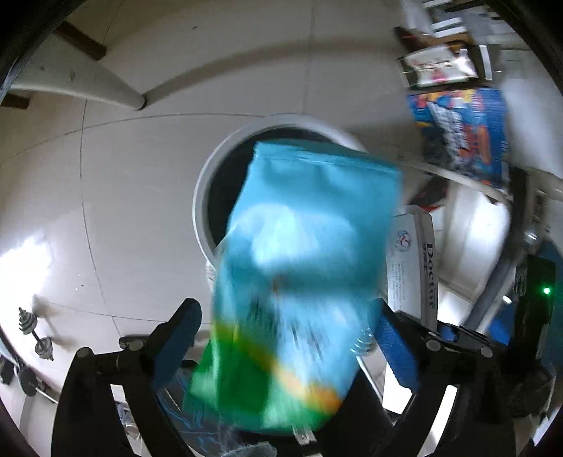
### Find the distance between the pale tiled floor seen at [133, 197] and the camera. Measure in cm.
The depth is 44.2 centimetres.

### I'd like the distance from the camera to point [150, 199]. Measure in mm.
455 millimetres.

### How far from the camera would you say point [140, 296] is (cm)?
53.8 centimetres from the camera.

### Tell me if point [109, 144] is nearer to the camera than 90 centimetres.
Yep.

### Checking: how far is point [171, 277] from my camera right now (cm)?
Depth: 54.0 centimetres.

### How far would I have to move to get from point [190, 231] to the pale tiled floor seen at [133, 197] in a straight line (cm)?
18.1 centimetres

